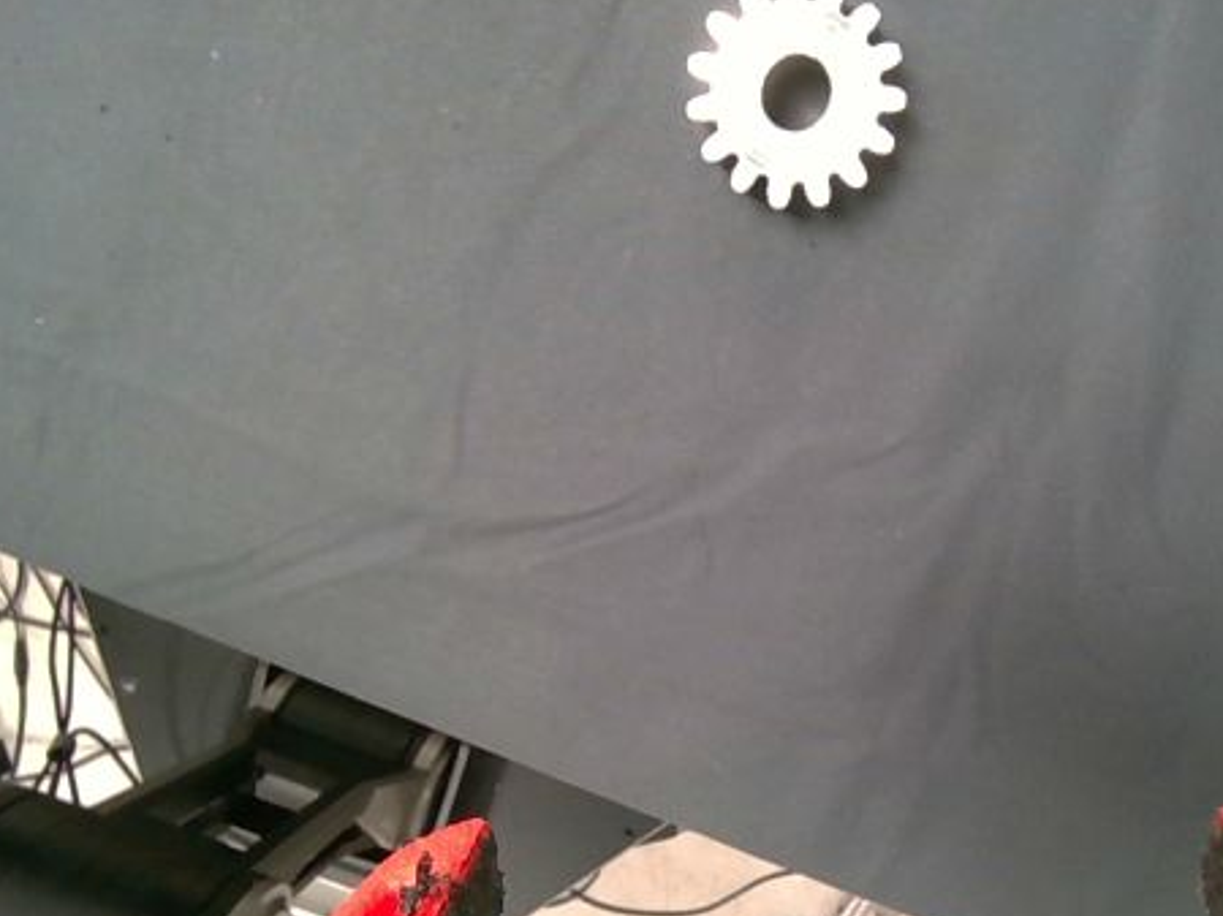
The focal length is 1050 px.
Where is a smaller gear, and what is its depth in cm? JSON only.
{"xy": [781, 31], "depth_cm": 25.3}
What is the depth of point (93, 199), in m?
0.285
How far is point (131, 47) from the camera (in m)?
0.272
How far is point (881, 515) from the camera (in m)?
0.303
